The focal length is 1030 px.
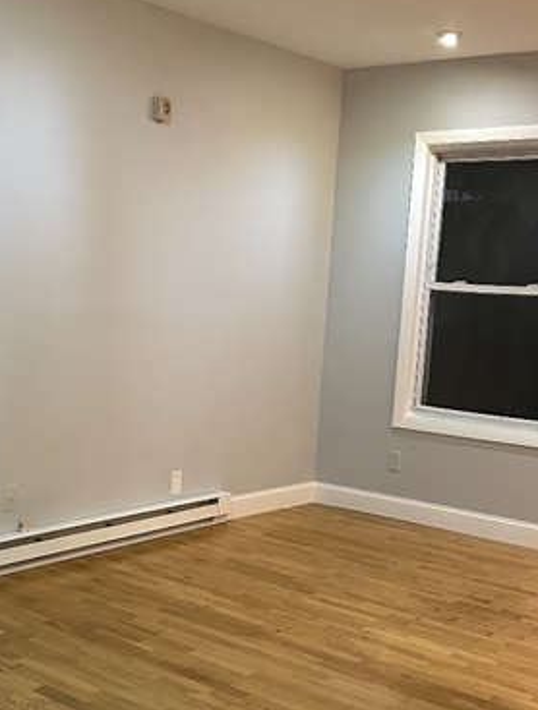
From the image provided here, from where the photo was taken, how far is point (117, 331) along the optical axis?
516 cm

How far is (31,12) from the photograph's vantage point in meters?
4.59

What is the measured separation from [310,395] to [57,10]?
283 centimetres

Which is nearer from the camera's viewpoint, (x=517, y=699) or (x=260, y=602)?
(x=517, y=699)

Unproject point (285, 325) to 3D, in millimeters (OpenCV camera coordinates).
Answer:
(97, -168, 6274)

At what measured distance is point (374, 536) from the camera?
580 cm

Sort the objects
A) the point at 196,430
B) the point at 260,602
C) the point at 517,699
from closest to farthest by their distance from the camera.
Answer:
the point at 517,699 → the point at 260,602 → the point at 196,430

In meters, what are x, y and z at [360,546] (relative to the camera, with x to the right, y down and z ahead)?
(0.50, 1.04, 5.57)

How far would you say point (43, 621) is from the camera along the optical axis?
4.06m

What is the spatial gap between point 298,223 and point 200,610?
2746mm

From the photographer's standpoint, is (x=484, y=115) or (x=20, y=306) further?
(x=484, y=115)

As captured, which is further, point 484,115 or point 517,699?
point 484,115

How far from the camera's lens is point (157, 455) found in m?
5.47

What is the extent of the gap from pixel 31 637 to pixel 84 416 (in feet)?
4.49

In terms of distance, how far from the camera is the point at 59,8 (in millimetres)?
4712

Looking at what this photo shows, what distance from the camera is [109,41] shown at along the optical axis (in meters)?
4.97

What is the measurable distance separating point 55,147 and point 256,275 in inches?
63.8

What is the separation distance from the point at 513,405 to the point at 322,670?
269cm

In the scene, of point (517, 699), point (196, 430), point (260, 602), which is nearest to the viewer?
point (517, 699)

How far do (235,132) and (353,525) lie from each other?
234cm

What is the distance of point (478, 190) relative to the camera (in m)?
6.13

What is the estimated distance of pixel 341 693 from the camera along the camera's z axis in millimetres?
3549

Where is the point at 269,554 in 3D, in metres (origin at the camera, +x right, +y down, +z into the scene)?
(0.00, 1.04, 5.31)
